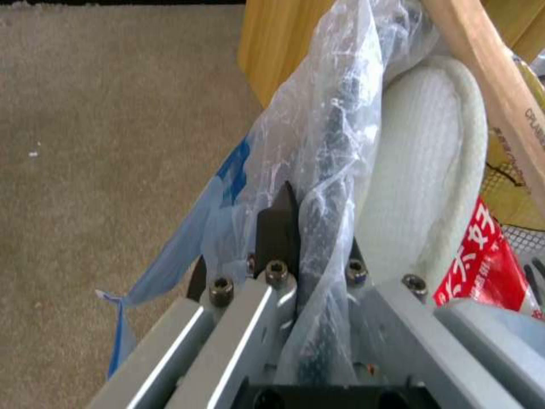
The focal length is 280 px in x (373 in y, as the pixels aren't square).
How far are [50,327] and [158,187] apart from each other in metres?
0.230

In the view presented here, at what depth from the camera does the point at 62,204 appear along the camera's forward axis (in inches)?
17.77

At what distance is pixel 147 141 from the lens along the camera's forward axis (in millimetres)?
560

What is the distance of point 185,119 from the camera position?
2.040 feet

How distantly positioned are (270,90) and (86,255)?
1.571ft

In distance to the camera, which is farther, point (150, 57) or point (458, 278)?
point (150, 57)

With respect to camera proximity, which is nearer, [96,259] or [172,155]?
[96,259]

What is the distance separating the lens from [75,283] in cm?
40.2

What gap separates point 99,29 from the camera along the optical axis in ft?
2.218

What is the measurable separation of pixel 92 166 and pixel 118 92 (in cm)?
16.5

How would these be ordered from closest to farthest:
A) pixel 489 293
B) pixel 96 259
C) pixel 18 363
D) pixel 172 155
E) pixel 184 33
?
pixel 489 293 → pixel 18 363 → pixel 96 259 → pixel 172 155 → pixel 184 33

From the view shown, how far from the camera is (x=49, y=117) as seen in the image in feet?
1.701

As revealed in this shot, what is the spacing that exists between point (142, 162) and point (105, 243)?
0.475 ft

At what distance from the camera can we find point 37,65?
0.568 m

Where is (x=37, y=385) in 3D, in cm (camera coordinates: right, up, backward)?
(-28.9, -16.6, -33.8)

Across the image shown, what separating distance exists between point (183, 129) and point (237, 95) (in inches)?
6.94

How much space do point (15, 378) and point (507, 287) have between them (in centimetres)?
50.8

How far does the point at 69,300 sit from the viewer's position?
0.390m

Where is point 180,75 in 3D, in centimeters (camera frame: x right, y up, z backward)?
(-22.5, 24.6, -68.4)

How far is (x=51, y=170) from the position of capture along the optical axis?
47.3cm

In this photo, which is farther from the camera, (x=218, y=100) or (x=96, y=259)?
(x=218, y=100)

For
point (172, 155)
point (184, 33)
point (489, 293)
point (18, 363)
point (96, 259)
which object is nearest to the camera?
point (489, 293)

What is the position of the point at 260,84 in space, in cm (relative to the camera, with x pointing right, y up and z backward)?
(-2.7, 24.1, -72.2)
